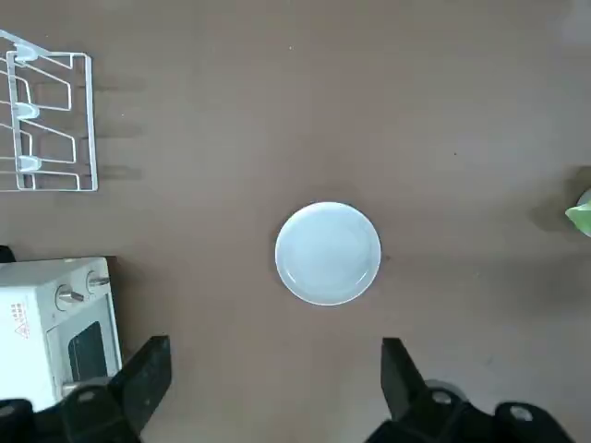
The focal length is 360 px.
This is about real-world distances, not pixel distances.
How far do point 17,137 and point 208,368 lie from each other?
538 mm

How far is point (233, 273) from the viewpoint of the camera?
656 mm

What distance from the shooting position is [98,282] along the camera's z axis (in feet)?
1.934

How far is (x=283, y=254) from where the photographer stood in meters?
0.638

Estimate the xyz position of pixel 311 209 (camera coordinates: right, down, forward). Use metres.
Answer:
(0.025, -0.031, 0.626)

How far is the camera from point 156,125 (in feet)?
2.035

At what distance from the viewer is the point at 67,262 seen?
606 millimetres

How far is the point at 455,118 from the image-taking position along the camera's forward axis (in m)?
0.618

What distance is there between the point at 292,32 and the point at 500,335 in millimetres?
666

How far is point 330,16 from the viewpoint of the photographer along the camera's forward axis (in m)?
0.596

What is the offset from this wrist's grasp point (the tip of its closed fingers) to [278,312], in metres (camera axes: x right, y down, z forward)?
(-0.026, 0.109, 0.510)

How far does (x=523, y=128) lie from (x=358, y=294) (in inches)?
16.11

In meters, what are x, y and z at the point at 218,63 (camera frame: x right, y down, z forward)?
(-0.134, -0.278, 0.606)

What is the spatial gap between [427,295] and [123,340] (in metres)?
0.576

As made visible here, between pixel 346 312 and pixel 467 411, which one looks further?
pixel 346 312

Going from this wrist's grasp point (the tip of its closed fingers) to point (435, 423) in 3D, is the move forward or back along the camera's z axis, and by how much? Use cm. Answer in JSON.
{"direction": "back", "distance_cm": 7.1}

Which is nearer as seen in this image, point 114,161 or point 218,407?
point 114,161

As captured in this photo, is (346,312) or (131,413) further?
(346,312)

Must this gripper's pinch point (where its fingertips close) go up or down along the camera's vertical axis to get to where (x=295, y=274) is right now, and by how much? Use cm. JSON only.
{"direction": "down", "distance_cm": 3.6}

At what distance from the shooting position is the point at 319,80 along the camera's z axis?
2.001 ft

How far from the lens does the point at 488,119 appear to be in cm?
61.8

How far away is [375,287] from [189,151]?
16.25 inches

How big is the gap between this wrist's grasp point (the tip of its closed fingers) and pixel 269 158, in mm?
503

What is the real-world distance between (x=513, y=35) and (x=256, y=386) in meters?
0.777

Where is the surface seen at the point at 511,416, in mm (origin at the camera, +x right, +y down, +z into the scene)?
(53, 47, 88)
